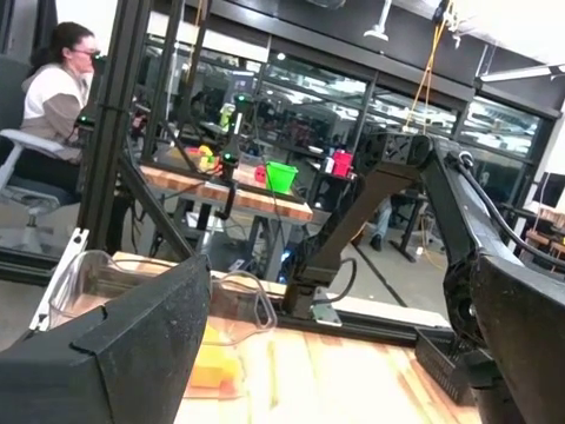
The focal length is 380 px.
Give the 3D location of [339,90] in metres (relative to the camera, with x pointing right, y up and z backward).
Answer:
(0.683, 1.444, -4.490)

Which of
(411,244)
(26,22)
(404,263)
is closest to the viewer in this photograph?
(26,22)

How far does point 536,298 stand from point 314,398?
1.666 feet

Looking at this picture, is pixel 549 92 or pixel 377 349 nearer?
pixel 377 349

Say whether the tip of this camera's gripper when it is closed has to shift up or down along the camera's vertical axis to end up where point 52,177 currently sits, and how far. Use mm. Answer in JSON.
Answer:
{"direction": "up", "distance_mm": 184}

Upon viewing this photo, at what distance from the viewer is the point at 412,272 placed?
12.984 ft

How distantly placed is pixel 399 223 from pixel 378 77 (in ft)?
5.99

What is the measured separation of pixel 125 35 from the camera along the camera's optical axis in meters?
0.54

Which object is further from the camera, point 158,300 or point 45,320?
point 45,320

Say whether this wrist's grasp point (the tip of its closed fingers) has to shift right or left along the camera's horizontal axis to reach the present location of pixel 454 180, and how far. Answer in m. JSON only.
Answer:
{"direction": "right", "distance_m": 0.152}

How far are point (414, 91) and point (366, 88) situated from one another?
23.74 inches

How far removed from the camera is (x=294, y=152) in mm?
4479

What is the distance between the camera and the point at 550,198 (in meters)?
3.44

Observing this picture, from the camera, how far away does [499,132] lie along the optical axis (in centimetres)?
473.6

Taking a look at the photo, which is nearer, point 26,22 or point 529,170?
point 26,22

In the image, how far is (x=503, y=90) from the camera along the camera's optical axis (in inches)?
179.38

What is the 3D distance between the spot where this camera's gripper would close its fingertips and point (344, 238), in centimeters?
49.8

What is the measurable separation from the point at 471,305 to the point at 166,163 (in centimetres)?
162.2

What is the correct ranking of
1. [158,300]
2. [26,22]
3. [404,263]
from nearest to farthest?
[158,300]
[26,22]
[404,263]

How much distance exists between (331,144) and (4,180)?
340.1cm

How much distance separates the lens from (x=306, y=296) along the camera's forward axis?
2.251ft

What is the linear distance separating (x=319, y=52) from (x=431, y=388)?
4.33 m

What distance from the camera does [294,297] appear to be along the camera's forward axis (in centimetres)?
68.5

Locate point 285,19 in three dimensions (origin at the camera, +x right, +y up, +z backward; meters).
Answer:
(0.040, 2.158, -4.269)

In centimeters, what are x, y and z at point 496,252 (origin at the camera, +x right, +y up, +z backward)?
(18.1, -3.5, -31.1)

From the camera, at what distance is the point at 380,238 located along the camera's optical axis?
14.645 ft

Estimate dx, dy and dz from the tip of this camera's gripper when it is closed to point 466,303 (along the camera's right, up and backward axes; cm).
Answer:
(13.1, -5.7, -19.2)
